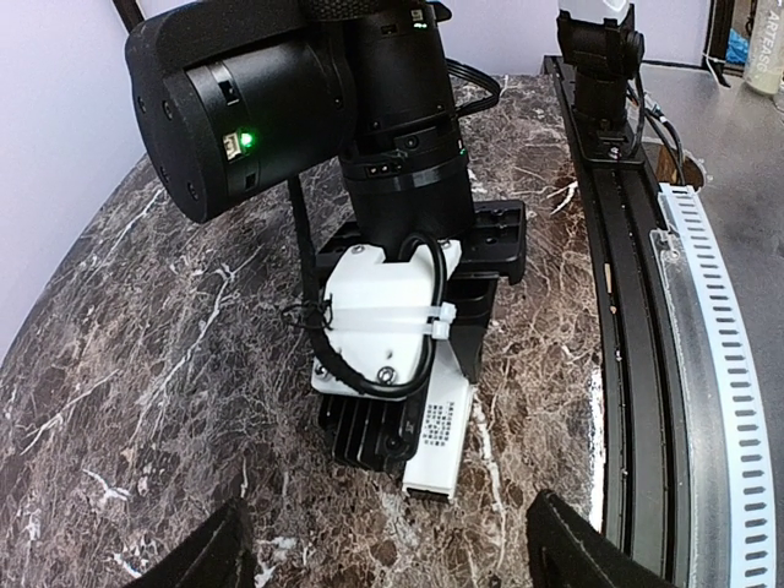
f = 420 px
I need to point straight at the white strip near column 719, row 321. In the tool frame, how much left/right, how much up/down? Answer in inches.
You'd move 10.0 inches to the right and 1.3 inches down.
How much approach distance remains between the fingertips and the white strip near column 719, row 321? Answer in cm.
That'd be 15.8 centimeters.
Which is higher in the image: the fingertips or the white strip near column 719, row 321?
In the image, the white strip near column 719, row 321 appears higher than the fingertips.
